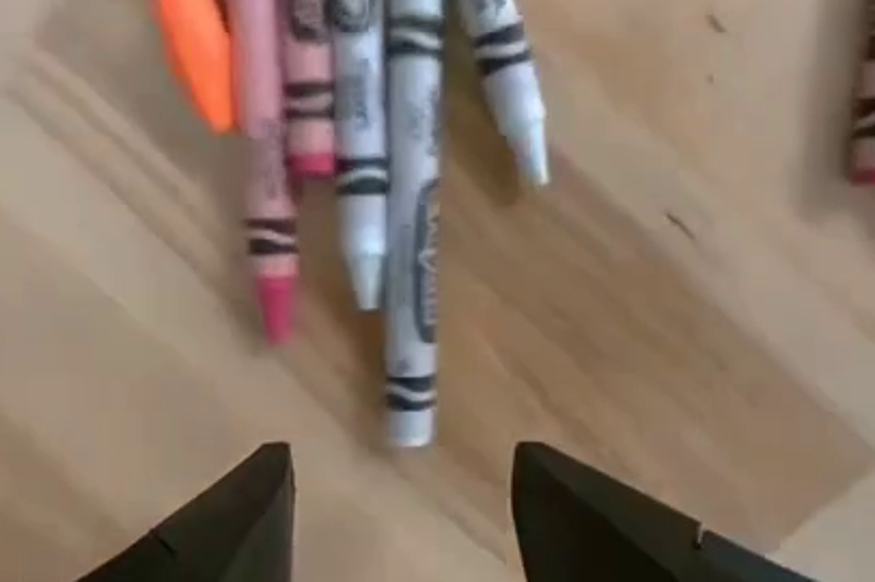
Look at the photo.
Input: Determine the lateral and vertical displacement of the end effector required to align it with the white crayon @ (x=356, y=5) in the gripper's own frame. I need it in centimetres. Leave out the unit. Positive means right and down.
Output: -0.9, -6.9
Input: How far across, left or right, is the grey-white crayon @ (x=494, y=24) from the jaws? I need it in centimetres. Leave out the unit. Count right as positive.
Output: 1.4
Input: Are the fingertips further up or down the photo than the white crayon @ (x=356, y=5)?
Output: down
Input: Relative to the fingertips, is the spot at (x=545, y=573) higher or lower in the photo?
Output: lower
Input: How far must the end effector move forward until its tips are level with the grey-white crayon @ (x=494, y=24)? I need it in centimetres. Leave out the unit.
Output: 3.2
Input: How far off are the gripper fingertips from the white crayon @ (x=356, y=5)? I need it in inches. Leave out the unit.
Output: 3.0
